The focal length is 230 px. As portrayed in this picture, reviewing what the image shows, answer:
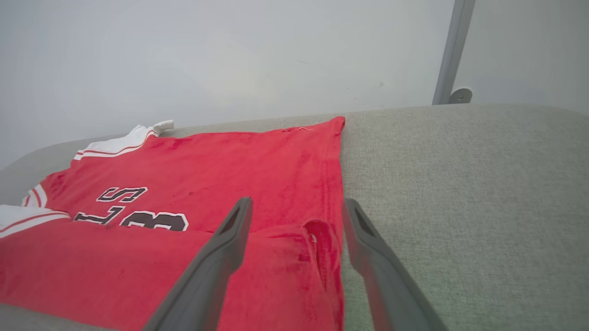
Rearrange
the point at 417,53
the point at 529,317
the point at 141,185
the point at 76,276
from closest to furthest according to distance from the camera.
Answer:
the point at 529,317 < the point at 76,276 < the point at 141,185 < the point at 417,53

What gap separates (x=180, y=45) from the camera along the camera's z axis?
451 millimetres

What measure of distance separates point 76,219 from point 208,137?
0.597 ft

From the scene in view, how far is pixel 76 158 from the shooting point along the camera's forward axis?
0.369 m

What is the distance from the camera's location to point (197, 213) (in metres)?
0.228

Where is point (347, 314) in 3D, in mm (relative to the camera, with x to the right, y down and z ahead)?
(36, 99, 149)

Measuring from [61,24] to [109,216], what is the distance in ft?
1.600

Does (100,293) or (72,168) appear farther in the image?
(72,168)

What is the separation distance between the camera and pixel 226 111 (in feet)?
1.811

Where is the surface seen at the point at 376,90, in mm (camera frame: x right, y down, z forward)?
(171, -156, 469)

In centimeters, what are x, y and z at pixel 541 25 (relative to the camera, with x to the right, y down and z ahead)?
(44.3, -25.3, 37.5)

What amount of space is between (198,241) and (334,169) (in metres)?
0.139

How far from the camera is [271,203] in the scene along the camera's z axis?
8.62 inches

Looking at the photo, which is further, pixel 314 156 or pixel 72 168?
pixel 72 168

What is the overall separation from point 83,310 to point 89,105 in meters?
0.631

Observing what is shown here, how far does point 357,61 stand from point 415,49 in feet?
0.336

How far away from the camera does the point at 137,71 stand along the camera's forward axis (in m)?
0.503

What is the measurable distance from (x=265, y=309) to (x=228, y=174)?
0.512ft

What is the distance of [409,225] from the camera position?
182mm

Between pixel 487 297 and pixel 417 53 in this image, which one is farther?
pixel 417 53

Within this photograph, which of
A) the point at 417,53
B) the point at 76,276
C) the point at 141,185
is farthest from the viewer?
the point at 417,53

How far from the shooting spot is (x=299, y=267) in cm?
15.8

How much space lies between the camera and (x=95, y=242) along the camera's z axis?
0.202 metres
